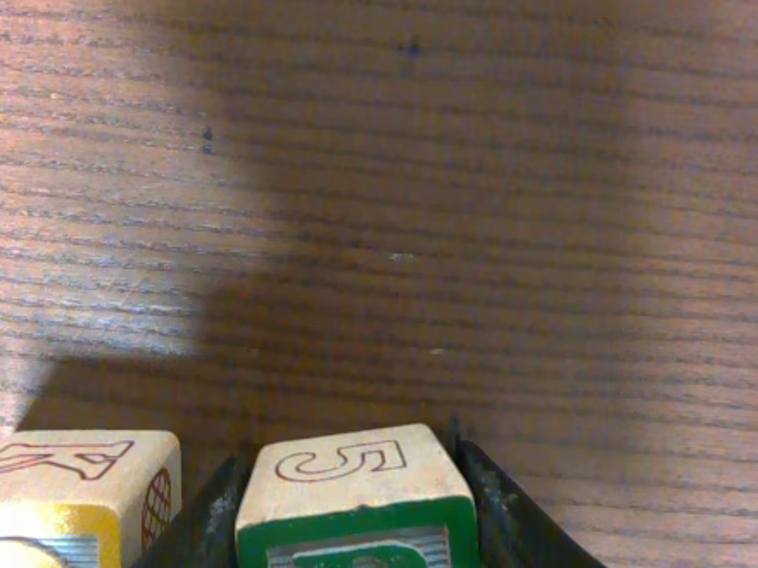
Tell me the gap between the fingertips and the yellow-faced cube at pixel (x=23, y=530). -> Approx. 4.7 cm
